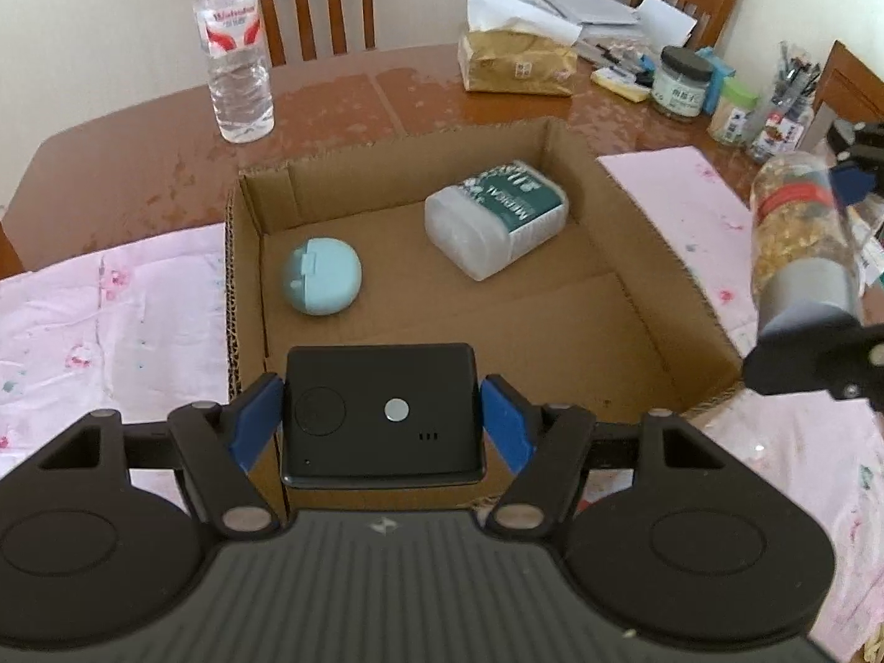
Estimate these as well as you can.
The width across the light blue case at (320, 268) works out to 0.050 m.
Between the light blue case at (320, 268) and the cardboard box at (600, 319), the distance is 0.185 m.
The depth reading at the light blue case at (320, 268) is 0.290 m.
